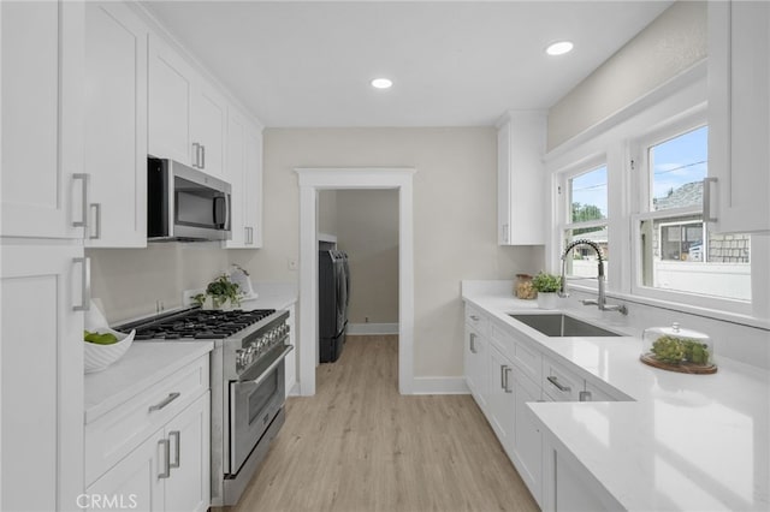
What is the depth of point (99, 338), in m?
1.480
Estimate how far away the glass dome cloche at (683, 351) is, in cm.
133.7
